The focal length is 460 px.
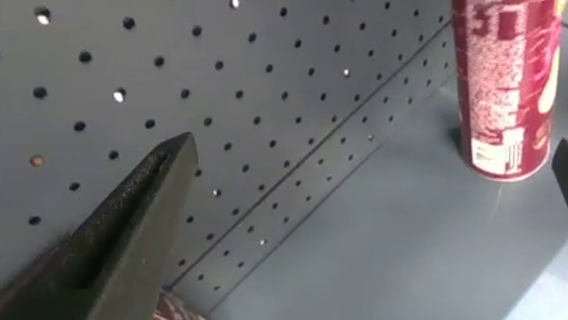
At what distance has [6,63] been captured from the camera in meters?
0.206

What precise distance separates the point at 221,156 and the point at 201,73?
0.191 ft

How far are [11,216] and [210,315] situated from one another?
0.569 ft

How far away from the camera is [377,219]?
357 mm

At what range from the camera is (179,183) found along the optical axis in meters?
0.115

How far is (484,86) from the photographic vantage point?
266 millimetres

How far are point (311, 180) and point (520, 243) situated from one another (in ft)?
0.526

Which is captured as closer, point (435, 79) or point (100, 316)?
point (100, 316)

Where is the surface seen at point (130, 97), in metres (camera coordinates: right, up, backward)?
(-0.077, 0.031, -0.246)

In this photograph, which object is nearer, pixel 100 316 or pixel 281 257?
pixel 100 316

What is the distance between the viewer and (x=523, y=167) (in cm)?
31.8

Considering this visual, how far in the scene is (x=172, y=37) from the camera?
0.799 ft

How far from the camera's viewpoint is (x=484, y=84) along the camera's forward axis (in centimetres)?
26.5

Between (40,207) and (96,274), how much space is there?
178 millimetres

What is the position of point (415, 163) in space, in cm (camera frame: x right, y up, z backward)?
(10.9, -0.3, -37.4)

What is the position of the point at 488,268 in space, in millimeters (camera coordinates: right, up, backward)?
(141, -75, -304)

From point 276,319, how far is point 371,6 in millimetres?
234

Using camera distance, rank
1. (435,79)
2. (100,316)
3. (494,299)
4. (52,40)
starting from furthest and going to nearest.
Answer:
(435,79) > (494,299) > (52,40) > (100,316)

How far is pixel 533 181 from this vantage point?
0.329m

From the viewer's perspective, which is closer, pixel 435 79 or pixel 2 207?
pixel 2 207

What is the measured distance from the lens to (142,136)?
260 mm

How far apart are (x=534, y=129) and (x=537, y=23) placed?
88mm

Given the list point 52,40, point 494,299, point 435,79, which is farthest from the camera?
point 435,79
